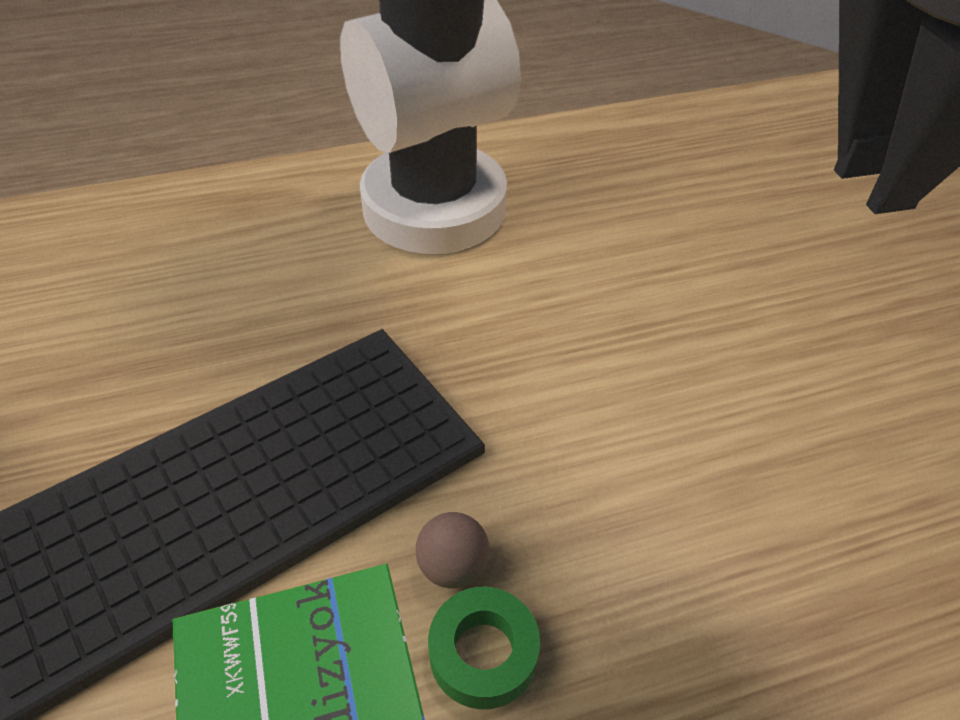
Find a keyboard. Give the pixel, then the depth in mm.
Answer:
(211,514), 463 mm

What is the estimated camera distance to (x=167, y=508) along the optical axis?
1.526 ft

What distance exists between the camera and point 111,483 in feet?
1.563

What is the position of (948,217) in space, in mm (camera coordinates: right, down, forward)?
(422, -128, 696)

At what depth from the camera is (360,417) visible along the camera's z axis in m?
0.513

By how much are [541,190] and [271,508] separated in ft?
1.296

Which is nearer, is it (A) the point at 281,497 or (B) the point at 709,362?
(A) the point at 281,497

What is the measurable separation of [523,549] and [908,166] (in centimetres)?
30.0

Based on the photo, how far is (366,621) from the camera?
0.239m

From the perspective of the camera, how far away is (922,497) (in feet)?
1.632

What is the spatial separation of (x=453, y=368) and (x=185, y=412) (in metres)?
0.190

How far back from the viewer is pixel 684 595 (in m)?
0.450

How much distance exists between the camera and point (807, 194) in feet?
2.350

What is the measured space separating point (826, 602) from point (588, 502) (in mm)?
148

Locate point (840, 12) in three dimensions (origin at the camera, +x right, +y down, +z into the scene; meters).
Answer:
(0.126, -0.121, 0.270)

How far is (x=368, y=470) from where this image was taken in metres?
0.485

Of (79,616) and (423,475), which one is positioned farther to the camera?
(423,475)

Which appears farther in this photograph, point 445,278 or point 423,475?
point 445,278
